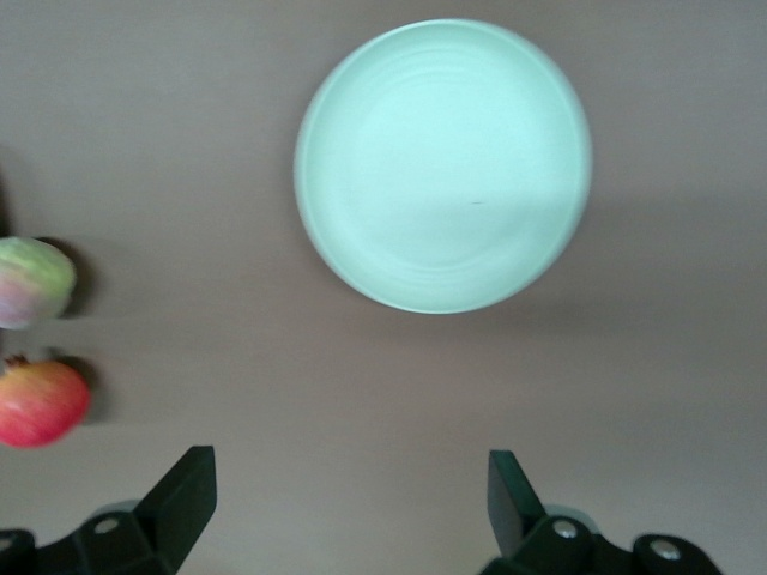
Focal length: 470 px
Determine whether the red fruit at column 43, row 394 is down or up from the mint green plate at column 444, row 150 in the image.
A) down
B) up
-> A)
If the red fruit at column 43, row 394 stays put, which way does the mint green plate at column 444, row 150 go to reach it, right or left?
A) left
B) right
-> A)
